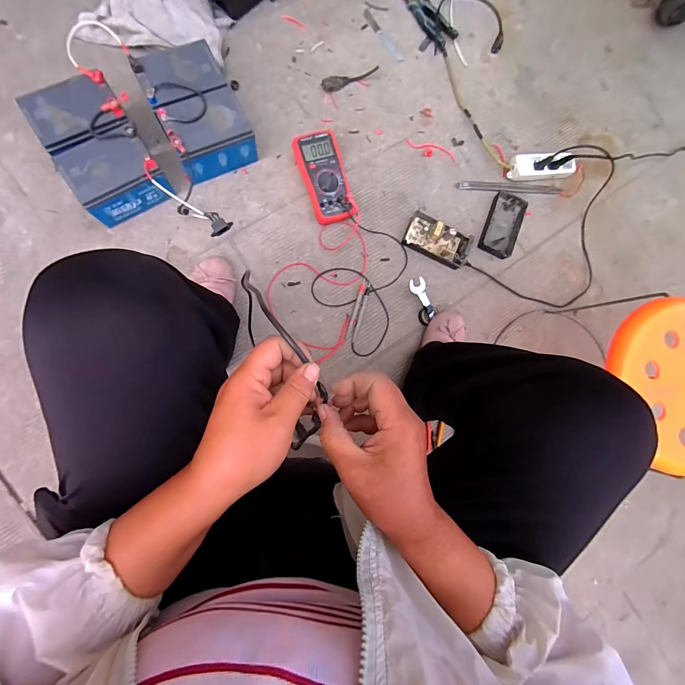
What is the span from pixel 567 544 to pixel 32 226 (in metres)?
0.979

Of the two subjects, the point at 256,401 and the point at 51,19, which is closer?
the point at 256,401

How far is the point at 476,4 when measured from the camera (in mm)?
840

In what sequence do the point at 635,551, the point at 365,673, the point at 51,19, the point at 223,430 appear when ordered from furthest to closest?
the point at 635,551 > the point at 51,19 > the point at 223,430 > the point at 365,673

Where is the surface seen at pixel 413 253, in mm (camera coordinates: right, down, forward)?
(166, -208, 772)

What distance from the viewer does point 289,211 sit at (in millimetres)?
734

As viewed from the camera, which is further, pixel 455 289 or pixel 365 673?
pixel 455 289

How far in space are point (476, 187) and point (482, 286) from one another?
238 mm

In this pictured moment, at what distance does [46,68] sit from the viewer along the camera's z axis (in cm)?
66.6

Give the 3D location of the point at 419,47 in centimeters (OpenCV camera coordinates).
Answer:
(18.8, -72.7, 81.1)

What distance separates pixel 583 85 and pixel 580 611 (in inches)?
52.87

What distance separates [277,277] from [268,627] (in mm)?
615

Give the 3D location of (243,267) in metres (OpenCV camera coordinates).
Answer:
(-0.212, -0.161, 0.704)

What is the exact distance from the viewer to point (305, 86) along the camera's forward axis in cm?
76.0

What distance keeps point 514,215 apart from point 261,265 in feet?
2.034

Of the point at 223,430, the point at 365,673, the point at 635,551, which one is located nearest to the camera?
the point at 365,673

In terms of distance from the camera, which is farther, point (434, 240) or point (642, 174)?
point (642, 174)

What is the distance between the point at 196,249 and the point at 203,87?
29.9cm

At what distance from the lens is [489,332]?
30.78 inches

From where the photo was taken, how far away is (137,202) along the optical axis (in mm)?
645

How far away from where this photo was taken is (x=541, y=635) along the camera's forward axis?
0.748ft

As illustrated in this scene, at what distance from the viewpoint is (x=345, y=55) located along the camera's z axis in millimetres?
779

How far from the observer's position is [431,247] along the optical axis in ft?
2.491
